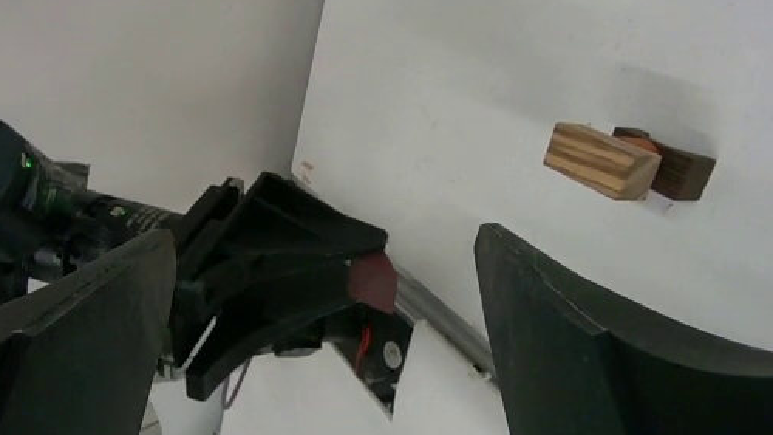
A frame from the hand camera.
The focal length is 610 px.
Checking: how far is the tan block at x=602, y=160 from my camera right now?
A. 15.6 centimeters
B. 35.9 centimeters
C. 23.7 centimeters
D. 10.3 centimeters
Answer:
B
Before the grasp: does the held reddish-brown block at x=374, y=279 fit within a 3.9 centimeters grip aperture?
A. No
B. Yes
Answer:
B
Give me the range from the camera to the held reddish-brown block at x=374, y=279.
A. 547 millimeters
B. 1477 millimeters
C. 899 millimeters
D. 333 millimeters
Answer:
D
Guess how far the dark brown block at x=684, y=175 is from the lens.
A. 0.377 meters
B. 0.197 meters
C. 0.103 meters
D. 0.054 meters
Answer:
A
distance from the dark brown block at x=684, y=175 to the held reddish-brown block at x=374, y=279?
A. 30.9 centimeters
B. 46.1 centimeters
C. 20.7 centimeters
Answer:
C
